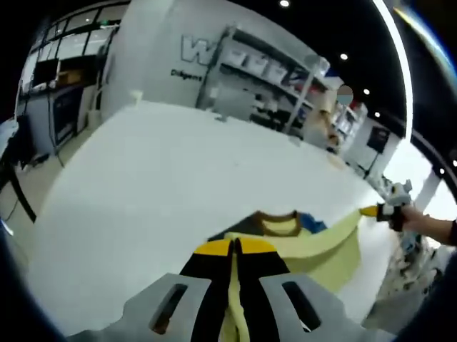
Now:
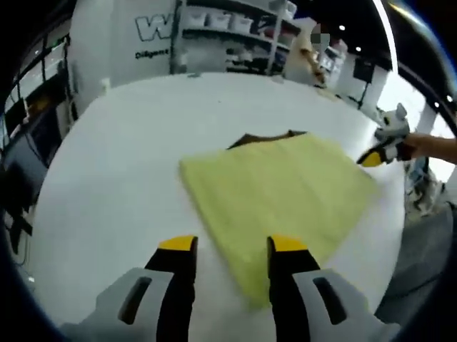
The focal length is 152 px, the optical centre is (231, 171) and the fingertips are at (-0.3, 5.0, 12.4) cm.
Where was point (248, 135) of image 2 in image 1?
[260, 212]
